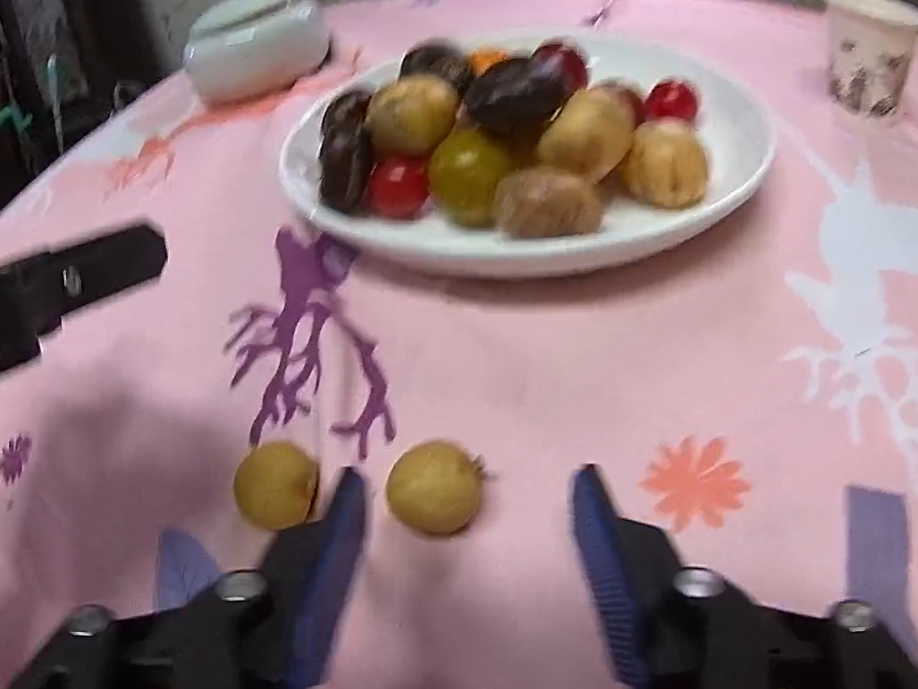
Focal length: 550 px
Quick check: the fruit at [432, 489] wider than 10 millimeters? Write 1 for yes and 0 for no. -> 1
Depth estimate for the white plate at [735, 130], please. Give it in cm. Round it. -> 25 centimeters
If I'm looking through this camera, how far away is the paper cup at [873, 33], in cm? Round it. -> 22 centimeters
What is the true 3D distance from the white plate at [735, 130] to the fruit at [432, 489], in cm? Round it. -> 24 centimeters
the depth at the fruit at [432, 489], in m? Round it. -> 0.14 meters
